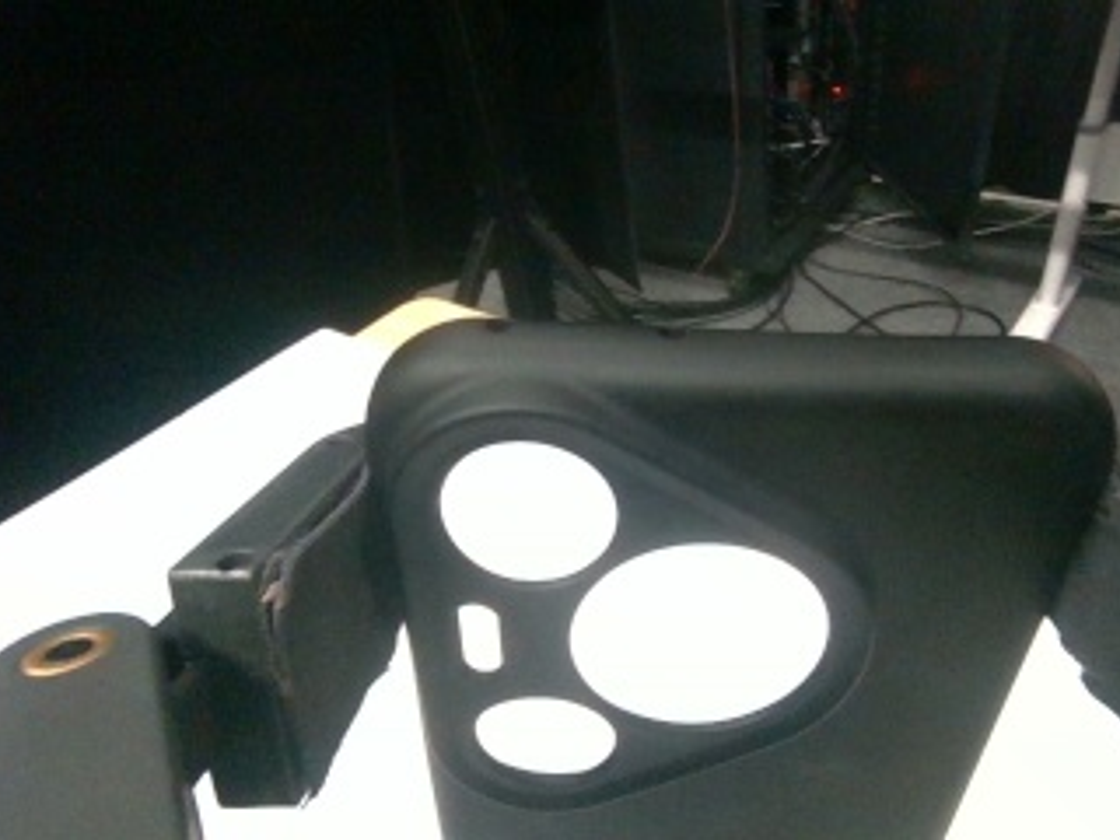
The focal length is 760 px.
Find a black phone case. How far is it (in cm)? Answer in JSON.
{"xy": [894, 460], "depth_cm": 7.6}
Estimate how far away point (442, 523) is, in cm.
7.9
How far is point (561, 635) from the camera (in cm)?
8.5
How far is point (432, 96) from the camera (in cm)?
143.8
